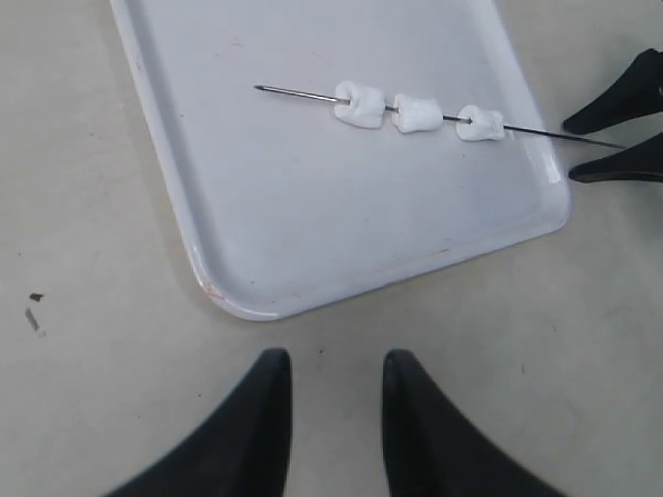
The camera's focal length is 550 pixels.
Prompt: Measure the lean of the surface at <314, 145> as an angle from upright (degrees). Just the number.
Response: 89

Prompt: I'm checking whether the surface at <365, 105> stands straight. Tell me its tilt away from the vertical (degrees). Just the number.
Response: 86

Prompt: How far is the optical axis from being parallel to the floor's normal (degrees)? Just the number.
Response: 34

